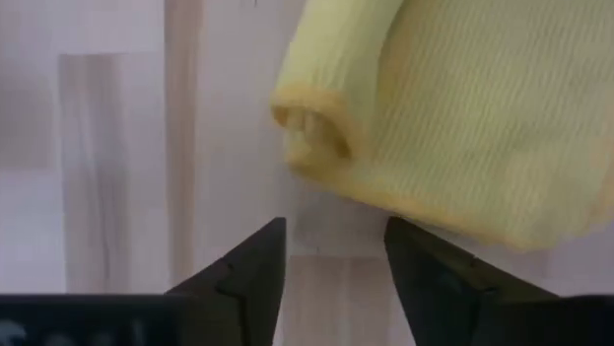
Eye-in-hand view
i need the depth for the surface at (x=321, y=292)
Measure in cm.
Approx. 11.2 cm

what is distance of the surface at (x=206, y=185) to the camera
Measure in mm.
Approx. 114 mm

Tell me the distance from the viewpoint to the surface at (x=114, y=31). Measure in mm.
Approx. 114 mm

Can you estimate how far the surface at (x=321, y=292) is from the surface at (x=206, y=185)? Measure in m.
Approx. 0.056 m

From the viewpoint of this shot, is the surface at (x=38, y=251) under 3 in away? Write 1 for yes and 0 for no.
0

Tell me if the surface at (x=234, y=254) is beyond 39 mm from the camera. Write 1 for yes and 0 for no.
1

